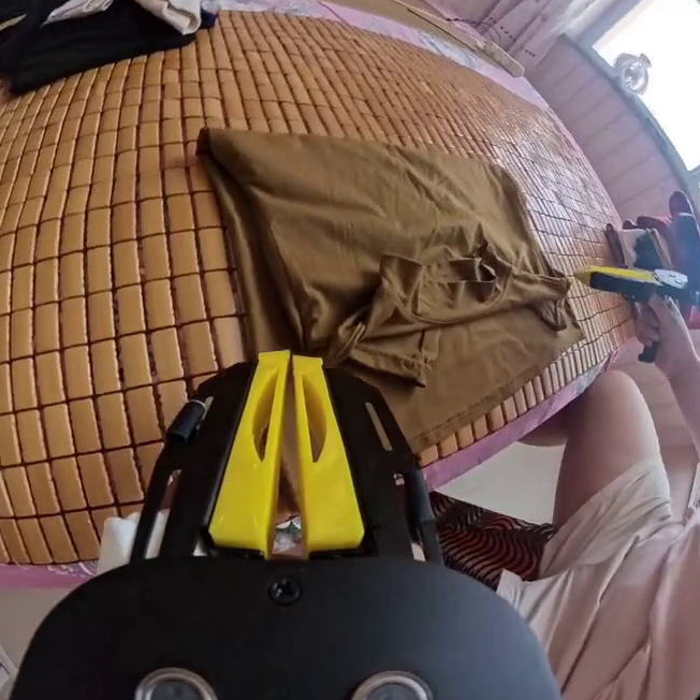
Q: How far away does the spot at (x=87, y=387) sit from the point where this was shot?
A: 16.1 cm
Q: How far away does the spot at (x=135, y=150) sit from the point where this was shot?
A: 20.8 cm
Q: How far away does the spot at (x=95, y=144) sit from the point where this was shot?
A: 19.2 cm
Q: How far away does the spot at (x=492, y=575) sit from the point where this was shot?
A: 32.8 cm
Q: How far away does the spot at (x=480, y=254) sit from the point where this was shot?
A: 34.9 cm
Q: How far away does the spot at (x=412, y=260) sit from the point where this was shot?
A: 29.7 cm
